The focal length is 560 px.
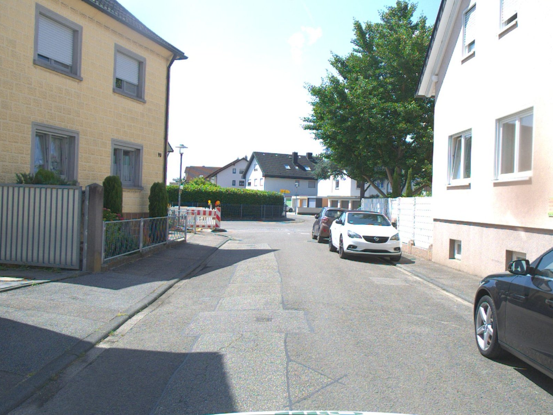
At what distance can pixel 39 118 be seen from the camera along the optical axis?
568 inches

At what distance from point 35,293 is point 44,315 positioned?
1728 millimetres

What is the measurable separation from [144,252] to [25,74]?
16.8ft

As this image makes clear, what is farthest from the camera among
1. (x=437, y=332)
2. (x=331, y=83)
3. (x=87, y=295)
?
(x=331, y=83)

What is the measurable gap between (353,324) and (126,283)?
478 centimetres

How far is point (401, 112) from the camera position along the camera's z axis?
79.8 ft

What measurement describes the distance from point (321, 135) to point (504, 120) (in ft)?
55.1

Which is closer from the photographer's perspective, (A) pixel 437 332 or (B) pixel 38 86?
(A) pixel 437 332

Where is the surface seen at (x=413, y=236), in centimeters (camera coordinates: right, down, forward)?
(485, 96, 1965)

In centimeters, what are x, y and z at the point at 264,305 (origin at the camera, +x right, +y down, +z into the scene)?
(-17, 141, 848)

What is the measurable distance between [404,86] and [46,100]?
16.6m

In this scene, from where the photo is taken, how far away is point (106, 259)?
1291cm

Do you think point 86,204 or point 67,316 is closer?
point 67,316

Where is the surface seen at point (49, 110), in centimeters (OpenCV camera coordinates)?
(-596, -242, 1482)

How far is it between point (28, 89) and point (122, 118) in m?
4.30

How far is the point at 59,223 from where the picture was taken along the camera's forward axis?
11484 millimetres

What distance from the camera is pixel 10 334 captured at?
6.11 metres

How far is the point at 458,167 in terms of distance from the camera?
15565 millimetres

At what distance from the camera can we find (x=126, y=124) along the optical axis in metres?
18.4

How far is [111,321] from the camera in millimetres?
7303

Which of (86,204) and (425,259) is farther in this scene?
(425,259)

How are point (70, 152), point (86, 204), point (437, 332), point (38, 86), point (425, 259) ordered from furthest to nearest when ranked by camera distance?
point (425, 259), point (70, 152), point (38, 86), point (86, 204), point (437, 332)

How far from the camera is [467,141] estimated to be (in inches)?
578
